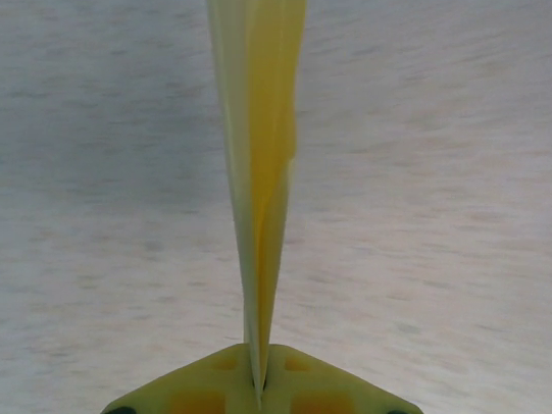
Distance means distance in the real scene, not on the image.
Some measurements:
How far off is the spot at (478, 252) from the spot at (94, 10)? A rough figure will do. ~0.24 meters
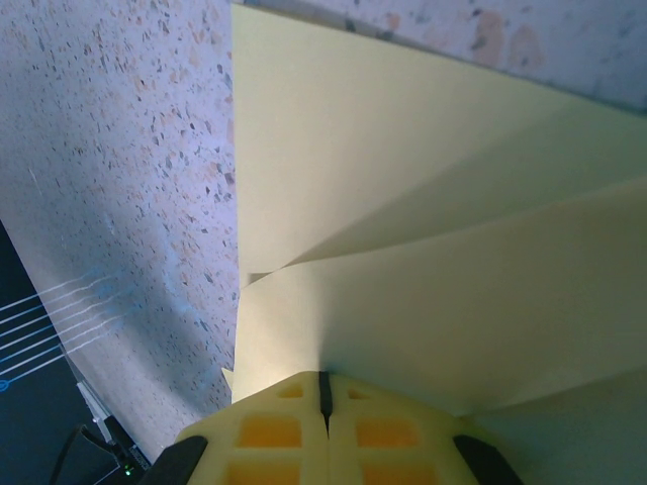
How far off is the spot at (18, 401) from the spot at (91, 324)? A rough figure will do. ~0.42 meters
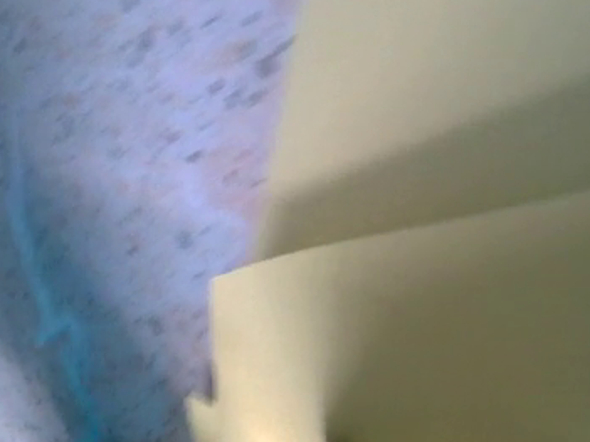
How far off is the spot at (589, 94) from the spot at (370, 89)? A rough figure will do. ~0.03 meters
